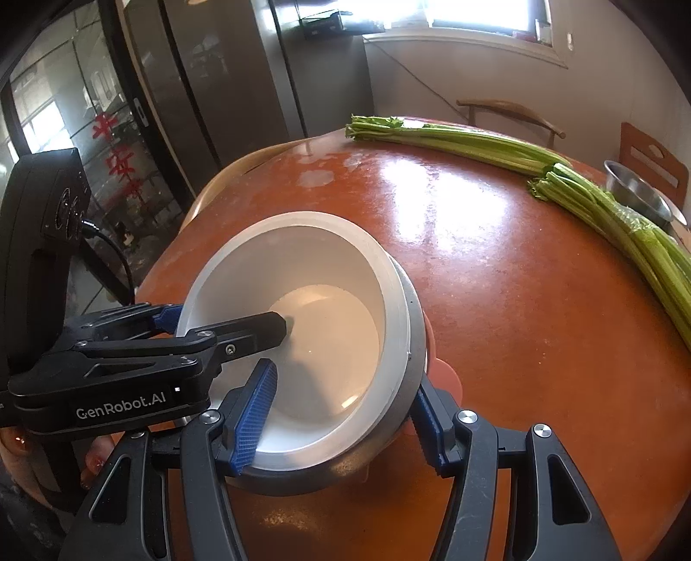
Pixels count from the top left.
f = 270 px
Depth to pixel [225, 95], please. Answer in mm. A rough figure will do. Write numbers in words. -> six hundred eighty-two millimetres
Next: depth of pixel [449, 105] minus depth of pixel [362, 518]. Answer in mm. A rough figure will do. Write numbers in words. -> seven hundred seventy-seven millimetres
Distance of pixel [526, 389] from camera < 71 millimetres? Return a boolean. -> false
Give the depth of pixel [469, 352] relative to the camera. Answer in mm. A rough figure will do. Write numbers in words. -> one hundred eighty-one millimetres
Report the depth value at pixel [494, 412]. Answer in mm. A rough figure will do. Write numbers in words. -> one hundred fifty millimetres
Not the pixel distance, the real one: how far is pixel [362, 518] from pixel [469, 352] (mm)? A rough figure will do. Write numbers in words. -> one hundred forty millimetres
